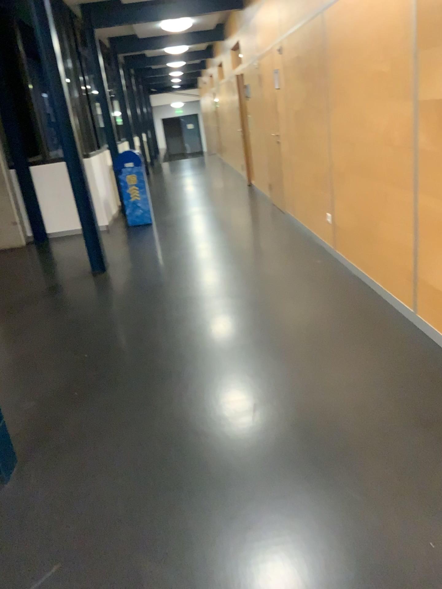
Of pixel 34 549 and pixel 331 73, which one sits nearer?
pixel 34 549

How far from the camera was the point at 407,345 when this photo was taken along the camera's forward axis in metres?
2.88

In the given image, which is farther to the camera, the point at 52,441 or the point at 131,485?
the point at 52,441

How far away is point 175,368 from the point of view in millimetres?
2979

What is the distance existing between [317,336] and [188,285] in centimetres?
156

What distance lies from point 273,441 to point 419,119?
183 centimetres

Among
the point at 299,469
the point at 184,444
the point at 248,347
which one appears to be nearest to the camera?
the point at 299,469

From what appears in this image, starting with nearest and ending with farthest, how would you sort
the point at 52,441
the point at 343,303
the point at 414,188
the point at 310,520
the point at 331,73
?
the point at 310,520 < the point at 52,441 < the point at 414,188 < the point at 343,303 < the point at 331,73

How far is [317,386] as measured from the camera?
2.58 meters

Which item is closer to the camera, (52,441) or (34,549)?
(34,549)

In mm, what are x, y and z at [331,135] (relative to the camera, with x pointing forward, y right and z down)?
(4168, 945, -1290)

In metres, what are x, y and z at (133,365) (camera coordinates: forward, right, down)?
(3.07, -0.54, 0.49)

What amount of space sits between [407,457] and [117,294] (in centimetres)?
299

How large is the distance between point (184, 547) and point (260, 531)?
27cm

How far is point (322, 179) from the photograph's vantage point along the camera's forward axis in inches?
182

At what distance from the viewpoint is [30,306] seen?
14.6 feet

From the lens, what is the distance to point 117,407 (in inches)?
104

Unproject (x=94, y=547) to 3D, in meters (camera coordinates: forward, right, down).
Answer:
(1.77, -0.45, 0.93)

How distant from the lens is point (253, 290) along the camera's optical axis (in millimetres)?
4086

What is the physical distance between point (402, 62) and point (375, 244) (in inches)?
49.7

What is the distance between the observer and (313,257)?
4684mm

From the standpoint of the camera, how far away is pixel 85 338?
11.7 feet

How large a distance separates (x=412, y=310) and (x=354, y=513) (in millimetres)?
1705
